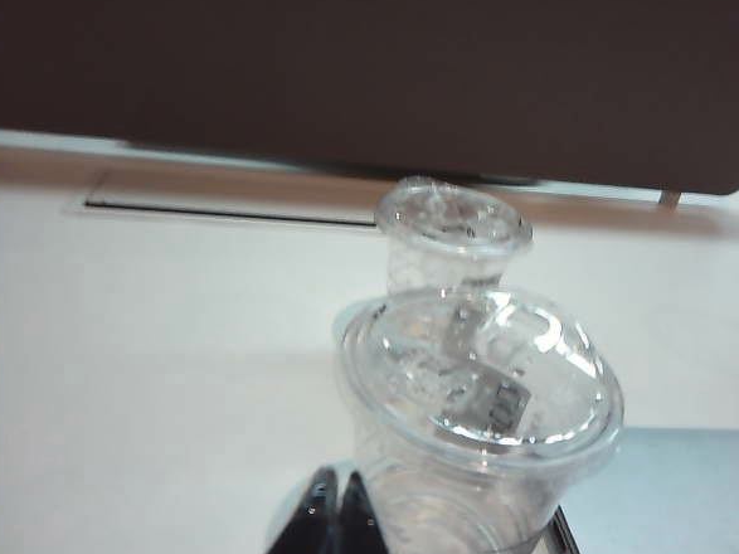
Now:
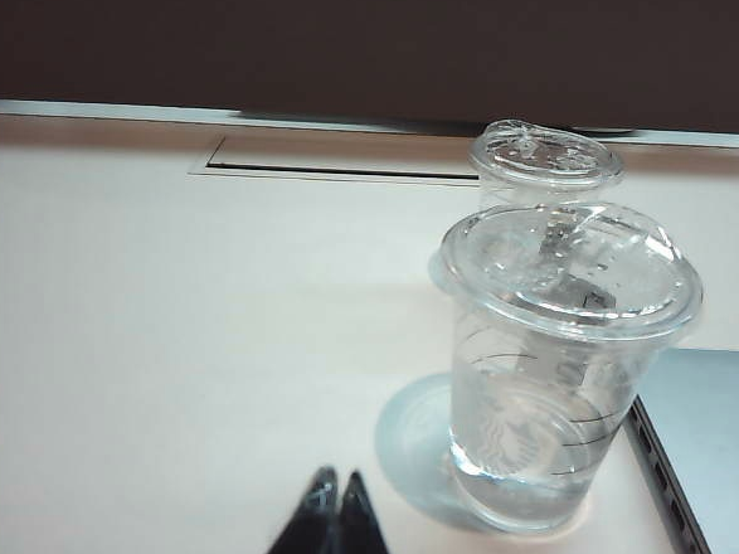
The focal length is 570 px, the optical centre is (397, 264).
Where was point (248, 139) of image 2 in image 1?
[134, 173]
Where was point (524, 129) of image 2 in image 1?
[434, 186]
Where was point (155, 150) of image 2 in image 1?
[21, 184]
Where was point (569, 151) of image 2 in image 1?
[479, 215]
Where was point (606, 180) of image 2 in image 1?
[516, 249]
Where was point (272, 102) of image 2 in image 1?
[163, 135]
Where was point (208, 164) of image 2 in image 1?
[86, 202]
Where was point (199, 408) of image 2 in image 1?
[45, 521]
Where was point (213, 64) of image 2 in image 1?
[95, 91]
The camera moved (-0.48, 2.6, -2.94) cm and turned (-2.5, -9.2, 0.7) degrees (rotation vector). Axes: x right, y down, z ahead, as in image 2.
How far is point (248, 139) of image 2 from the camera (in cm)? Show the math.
In image 1: (134, 173)
Lens distortion: small
Corrected for the turn = (134, 173) rotated by (2.5, 9.2, -0.7) degrees = (236, 156)
Parallax in y = 156 - 139 = 17 px
Pixels from centre = 156 - 264 = -108 px
Depth = (focal length * move down - pixels from centre * move ahead) / parallax = (570 * 2.6 - (-108) * (-2.94)) / 17 = (1482 - 317.52) / 17 = 1164.48 / 17 = 68.5 cm
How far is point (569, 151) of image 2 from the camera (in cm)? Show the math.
In image 1: (479, 215)
Lens distortion: small
Corrected for the turn = (479, 215) rotated by (2.5, 9.2, -0.7) degrees = (575, 186)
Parallax in y = 186 - 151 = 35 px
Pixels from centre = 186 - 264 = -78 px
Depth = (focal length * move down - pixels from centre * move ahead) / parallax = (570 * 2.6 - (-78) * (-2.94)) / 35 = (1482 - 229.32) / 35 = 1252.68 / 35 = 35.8 cm
